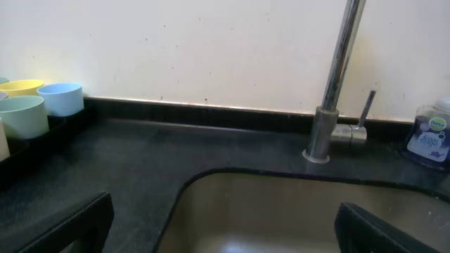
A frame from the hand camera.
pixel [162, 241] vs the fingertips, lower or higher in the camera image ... lower
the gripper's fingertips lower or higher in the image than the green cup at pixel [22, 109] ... lower
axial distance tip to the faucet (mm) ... 264
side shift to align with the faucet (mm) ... 169 to the right
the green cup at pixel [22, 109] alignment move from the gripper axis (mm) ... 322 to the left / 70 down
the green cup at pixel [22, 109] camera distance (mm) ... 360
